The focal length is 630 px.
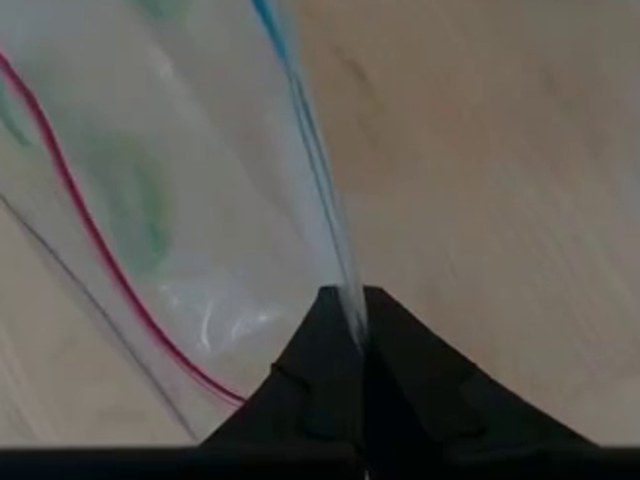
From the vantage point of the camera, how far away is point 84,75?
0.18m

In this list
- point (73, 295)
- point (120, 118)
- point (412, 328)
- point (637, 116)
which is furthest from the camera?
point (73, 295)

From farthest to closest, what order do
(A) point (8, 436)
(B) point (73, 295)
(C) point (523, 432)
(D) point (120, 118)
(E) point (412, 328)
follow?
(A) point (8, 436) → (B) point (73, 295) → (D) point (120, 118) → (E) point (412, 328) → (C) point (523, 432)

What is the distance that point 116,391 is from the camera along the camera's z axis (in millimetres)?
224

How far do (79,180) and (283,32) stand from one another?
0.08m

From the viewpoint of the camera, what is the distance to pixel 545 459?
0.04m

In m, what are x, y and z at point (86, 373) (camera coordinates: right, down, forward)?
(-0.082, 0.047, 0.223)

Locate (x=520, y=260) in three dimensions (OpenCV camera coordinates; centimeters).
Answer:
(5.8, 0.6, 18.4)

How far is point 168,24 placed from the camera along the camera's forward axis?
0.577ft

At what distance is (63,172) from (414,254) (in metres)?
0.11

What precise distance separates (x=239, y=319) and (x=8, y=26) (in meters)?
0.11

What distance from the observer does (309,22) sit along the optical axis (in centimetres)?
16.9

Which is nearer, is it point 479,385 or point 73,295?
point 479,385

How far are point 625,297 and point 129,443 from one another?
174 mm

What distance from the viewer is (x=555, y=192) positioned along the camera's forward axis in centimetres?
17.6

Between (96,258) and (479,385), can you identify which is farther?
(96,258)

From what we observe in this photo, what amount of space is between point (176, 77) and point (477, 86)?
8.5cm

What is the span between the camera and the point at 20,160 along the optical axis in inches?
7.78

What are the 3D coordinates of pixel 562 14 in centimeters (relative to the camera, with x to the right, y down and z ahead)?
(6.2, -5.8, 15.9)

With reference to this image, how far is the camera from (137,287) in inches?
8.16

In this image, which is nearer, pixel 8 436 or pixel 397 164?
pixel 397 164

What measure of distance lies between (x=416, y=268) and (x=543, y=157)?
0.05 meters

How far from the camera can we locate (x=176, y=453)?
3.6cm
